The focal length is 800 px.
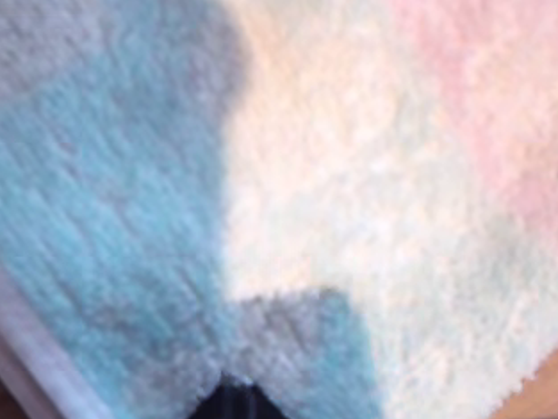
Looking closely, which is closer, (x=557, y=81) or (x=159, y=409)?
(x=159, y=409)

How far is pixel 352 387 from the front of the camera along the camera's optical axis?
12.4cm

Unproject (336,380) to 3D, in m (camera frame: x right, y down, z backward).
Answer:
(0.009, 0.026, -0.124)

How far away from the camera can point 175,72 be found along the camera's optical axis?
0.12 metres

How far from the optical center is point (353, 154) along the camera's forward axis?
12.7 cm

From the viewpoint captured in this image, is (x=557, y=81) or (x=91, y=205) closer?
(x=91, y=205)

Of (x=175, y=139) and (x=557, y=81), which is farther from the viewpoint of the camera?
(x=557, y=81)

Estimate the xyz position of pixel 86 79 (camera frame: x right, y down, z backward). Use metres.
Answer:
(-0.028, -0.019, -0.116)

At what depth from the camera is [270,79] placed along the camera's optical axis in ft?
0.41

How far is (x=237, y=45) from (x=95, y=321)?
1.83 inches

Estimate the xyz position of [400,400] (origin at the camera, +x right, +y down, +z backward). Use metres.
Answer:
(0.019, 0.030, -0.127)

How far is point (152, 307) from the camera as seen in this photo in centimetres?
11.4

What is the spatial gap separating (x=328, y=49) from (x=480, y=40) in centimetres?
2.6

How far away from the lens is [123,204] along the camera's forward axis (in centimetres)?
11.5

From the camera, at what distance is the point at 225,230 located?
11.9 cm

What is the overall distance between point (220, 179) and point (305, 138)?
0.01m

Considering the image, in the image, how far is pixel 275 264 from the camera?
0.397 feet

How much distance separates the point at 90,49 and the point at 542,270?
80 mm

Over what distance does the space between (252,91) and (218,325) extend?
0.04 m

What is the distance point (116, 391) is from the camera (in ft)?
0.37
